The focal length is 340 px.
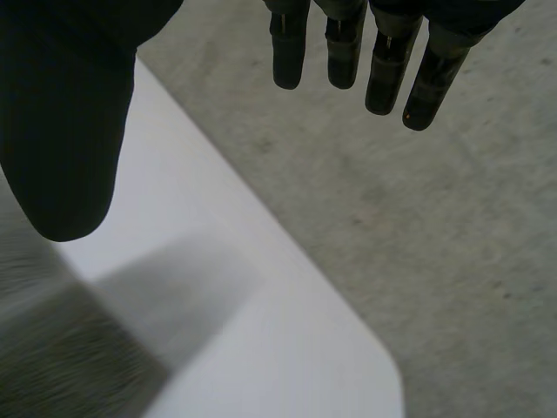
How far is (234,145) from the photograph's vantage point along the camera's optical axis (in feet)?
2.006

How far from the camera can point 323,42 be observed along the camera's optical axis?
0.536 m

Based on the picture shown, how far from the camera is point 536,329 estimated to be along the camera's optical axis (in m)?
0.523

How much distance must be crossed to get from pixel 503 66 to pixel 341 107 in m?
0.227

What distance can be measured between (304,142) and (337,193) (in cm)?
10.2

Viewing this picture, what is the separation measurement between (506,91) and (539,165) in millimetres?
114

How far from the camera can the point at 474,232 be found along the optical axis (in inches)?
20.61

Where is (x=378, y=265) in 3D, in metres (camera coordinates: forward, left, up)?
(0.576, -0.173, -0.099)

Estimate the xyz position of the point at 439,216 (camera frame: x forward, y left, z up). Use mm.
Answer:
(534, -257, -16)

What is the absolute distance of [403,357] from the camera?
59.5 centimetres

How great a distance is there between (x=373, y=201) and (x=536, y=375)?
0.373 m

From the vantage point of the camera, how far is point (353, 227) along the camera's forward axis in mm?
576

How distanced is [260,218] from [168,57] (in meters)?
0.338

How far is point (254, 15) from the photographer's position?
1.835ft

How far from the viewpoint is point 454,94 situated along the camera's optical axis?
0.496 meters

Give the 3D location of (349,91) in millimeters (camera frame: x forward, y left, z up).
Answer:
(538, -116, 181)

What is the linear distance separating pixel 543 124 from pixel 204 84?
0.527 meters

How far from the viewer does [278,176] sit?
598mm
